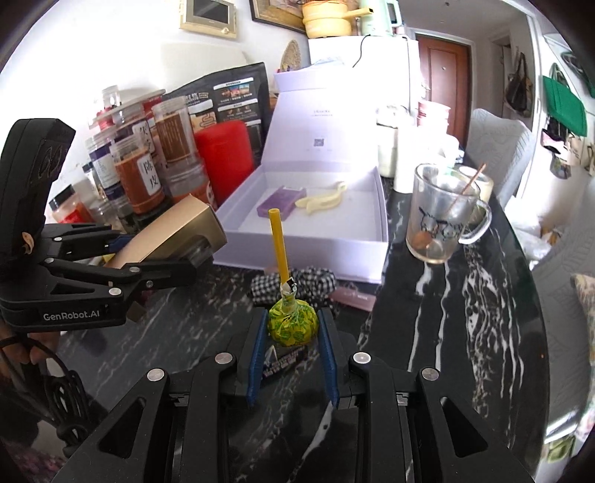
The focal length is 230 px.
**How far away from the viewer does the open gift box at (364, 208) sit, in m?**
The camera is 0.362 meters from the open gift box at (364, 208).

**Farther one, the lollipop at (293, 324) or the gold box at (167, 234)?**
I think the gold box.

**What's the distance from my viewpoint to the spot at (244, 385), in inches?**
I'd estimate 2.6 inches.

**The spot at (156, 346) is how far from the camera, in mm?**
Approximately 213 millimeters.

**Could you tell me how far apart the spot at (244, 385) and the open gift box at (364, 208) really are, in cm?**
Looks like 34.6 centimeters.

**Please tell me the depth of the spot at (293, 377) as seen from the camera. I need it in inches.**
Roughly 7.2 inches from the viewpoint.

